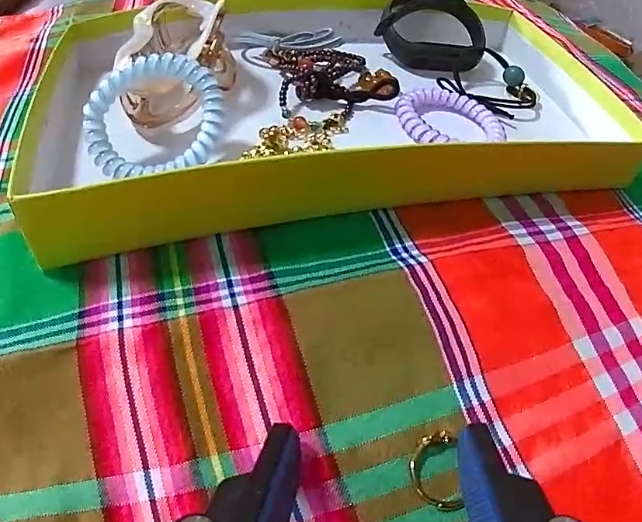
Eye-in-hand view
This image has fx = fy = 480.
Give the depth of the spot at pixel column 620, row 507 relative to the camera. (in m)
0.111 m
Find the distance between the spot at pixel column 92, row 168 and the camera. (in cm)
18.0 cm
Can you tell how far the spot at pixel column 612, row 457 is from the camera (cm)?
12.3 cm
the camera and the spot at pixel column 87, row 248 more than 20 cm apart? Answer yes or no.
No
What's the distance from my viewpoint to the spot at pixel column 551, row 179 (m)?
0.189 m
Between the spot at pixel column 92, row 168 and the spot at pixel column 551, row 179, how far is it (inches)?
7.6 in
